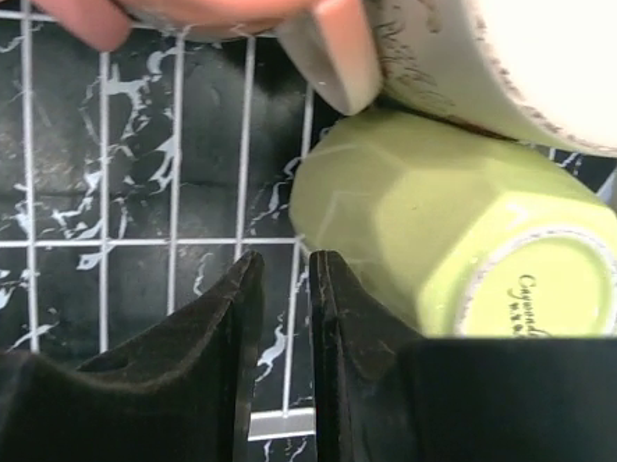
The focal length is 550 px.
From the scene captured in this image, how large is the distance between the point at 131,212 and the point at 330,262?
15.8 centimetres

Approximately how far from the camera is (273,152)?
0.267m

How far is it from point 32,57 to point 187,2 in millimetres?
145

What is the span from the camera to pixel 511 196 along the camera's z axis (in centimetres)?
13.1

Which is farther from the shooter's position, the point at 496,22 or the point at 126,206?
the point at 126,206

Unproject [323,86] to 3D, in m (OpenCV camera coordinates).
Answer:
(0.005, -0.052, 0.193)

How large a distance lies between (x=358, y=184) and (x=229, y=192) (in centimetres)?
11.2

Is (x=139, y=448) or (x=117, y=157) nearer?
(x=139, y=448)

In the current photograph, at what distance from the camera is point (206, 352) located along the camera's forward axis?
85 mm

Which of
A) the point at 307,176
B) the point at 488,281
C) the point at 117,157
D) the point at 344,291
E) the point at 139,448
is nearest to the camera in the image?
the point at 139,448

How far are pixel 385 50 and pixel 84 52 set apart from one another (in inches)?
5.62

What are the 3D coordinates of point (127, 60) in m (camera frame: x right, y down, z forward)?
(-0.080, -0.076, 0.239)

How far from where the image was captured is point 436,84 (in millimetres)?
144

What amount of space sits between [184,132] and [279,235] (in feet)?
0.229

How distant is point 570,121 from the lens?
12.1 centimetres

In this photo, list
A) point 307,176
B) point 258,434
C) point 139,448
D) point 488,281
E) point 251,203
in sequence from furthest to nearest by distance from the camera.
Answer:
point 258,434
point 251,203
point 307,176
point 488,281
point 139,448

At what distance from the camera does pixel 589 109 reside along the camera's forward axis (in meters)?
0.121

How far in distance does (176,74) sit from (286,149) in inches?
2.45

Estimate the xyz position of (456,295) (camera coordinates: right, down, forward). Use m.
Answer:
(0.035, 0.015, 0.131)

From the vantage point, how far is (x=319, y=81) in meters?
0.194

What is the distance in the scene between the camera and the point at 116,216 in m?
0.259

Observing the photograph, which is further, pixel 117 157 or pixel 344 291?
pixel 117 157

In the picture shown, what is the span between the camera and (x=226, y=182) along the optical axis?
26.6cm
